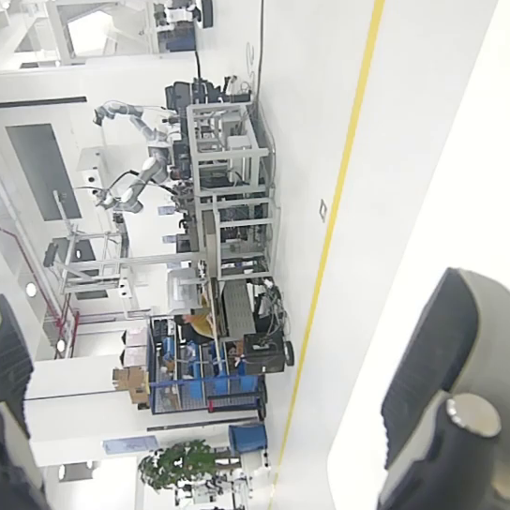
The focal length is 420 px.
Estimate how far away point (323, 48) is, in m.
2.532
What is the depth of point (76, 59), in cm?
663.2
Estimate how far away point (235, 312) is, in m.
4.571
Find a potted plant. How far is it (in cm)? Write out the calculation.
Pixel: (189, 459)
Edge pixels: (140, 476), (215, 452)
Size in the image = √((215 − 140)² + (476 − 452)²) = 79 px
Real size ≈ 116.9 cm
Depth = focal length × real size / size in the image = 420 × 116.9 / 79 = 621.5 cm
